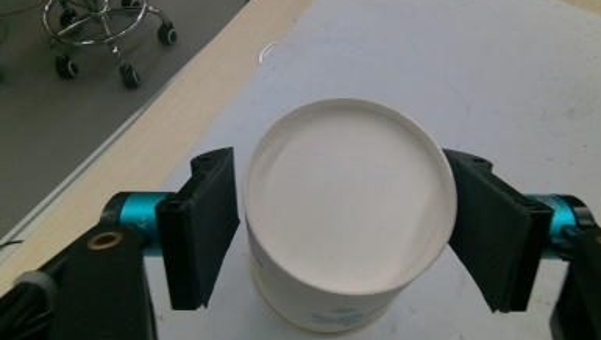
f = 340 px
Query: What's the camera's distance to the spot at pixel (459, 95)? Tell me briefly.
Result: Around 12.9 inches.
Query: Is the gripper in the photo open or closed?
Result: The gripper is open, with its two black jaws held apart.
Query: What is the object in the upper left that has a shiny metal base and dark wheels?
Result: It is the base of a wheeled chair or stool.
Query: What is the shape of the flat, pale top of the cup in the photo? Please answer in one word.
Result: Circular
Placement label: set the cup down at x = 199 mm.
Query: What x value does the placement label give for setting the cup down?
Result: The placement label gives an x value of 199 mm.
